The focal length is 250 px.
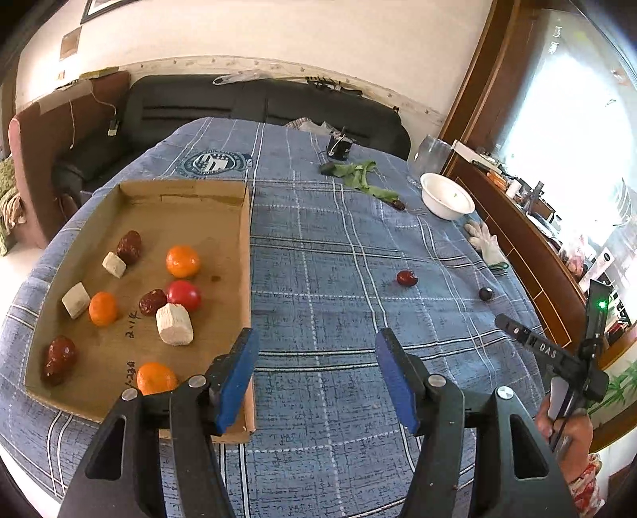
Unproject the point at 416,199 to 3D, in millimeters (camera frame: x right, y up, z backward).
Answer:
(234, 164, -530)

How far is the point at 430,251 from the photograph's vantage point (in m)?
0.40

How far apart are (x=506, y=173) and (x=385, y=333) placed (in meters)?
1.32

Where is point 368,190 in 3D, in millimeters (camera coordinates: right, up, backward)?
(100, 154, -463)

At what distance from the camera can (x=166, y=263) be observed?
210 millimetres

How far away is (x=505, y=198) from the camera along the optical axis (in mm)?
718

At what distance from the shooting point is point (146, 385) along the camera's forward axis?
0.418 feet

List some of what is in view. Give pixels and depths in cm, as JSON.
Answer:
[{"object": "red tomato", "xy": [184, 295], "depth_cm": 19.0}, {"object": "shallow cardboard tray", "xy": [245, 255], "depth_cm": 24.2}, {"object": "small red fruit", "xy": [407, 278], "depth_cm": 31.1}, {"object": "black sofa", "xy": [254, 108], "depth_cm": 111.4}, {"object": "dark round fruit", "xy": [485, 294], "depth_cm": 34.5}]

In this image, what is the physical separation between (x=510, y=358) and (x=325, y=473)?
0.30 metres

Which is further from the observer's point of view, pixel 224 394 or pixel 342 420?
pixel 342 420

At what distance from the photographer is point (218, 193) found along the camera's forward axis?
31.1 centimetres

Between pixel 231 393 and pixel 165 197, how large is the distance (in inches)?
12.78

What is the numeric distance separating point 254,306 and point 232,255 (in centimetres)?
7.2

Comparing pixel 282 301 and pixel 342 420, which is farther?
pixel 282 301

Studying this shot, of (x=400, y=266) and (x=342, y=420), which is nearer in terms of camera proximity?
(x=342, y=420)

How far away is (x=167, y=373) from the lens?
0.14 meters

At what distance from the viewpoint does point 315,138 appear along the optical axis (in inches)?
25.49

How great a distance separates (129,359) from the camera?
15.2 cm
